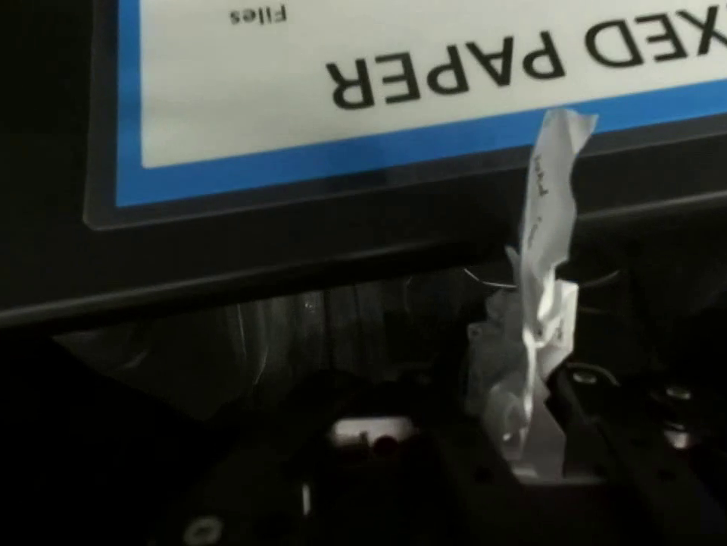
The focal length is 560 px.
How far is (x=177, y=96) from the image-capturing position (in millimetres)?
161

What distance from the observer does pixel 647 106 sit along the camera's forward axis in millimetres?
152

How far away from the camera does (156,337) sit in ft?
0.842

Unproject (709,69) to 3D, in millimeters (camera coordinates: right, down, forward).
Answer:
(100, -59, 156)

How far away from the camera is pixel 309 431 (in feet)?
0.347

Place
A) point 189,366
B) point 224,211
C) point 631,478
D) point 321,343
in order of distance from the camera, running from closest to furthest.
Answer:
1. point 631,478
2. point 224,211
3. point 189,366
4. point 321,343

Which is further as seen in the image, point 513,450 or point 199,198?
point 199,198

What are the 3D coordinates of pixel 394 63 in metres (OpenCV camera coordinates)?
(0.009, -0.061, 0.162)

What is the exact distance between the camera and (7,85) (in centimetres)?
16.5

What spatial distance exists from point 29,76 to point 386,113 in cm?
10.4

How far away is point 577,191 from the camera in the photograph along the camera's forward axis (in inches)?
5.65

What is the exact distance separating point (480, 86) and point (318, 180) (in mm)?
54

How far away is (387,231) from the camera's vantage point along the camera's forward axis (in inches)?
5.59

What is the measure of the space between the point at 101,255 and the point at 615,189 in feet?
0.438

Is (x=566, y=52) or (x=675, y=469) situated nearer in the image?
(x=675, y=469)

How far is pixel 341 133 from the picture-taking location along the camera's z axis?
0.504ft

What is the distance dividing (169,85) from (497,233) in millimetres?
102

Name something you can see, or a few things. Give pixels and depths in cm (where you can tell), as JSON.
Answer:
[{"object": "creased white paper", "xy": [548, 220]}, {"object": "bin", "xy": [241, 248], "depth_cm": 14.2}]
